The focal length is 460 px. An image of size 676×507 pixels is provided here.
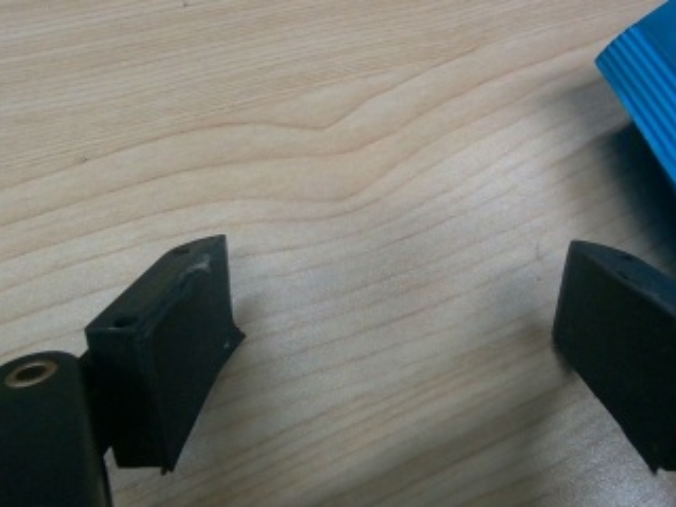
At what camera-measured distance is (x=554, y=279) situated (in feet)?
0.354

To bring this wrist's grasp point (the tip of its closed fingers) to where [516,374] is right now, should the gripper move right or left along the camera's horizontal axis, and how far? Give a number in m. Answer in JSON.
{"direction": "right", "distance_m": 0.025}

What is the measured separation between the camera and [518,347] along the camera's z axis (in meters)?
0.100

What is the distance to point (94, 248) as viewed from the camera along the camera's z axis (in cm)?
11.4

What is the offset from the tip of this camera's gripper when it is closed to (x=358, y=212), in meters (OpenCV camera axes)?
(-0.009, -0.017, 0.006)

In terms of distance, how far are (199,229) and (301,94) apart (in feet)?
0.173

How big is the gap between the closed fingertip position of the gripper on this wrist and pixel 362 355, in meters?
0.022

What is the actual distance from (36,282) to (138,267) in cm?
2.4

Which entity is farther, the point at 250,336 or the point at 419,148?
the point at 419,148

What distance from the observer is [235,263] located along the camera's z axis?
11.1 centimetres

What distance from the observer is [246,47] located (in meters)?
0.148

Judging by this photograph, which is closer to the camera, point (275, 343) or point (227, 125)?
point (275, 343)

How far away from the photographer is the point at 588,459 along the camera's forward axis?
9.0 centimetres

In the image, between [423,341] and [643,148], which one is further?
[643,148]

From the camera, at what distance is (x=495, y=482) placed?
88mm

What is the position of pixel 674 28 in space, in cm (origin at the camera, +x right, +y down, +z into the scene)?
(7.5, -5.0, 9.9)

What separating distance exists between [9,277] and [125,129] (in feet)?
0.163

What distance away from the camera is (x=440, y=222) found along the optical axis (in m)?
0.116

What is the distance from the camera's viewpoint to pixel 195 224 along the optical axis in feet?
0.382

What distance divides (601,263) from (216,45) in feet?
0.428

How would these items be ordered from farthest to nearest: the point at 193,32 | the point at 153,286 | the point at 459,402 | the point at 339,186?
1. the point at 193,32
2. the point at 339,186
3. the point at 459,402
4. the point at 153,286

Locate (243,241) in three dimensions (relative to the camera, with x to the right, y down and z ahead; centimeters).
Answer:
(-2.3, -0.3, 11.4)

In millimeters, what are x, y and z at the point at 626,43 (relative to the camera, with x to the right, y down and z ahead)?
(69, -51, 107)

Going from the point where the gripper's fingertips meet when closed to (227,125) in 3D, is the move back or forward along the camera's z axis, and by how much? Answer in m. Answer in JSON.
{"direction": "forward", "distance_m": 0.020}

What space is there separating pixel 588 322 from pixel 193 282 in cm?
6.8

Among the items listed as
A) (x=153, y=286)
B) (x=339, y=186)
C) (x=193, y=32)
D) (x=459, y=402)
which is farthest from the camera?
(x=193, y=32)

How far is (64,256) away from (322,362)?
0.225ft
